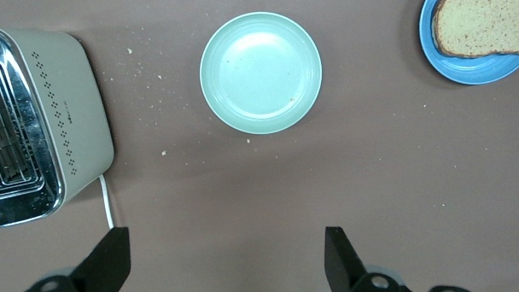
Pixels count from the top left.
For a straight-on approach to the plate near (260, 70), what lateral and vertical repositioning does the gripper need first? Use a full sentence. -> For a straight-on approach to the plate near (260, 70), shift the end effector 0.029 m to the right and 0.092 m up.
How far left or right of the fingertips is the toaster near (43, 139)? Use a full sentence. -> Compared with the fingertips, the toaster near (43, 139) sits off to the side by 0.241 m to the left.
Moving forward 0.34 m along where it's aimed, does the hand stay short of the toaster near (43, 139)? Reply YES or NO. -> NO
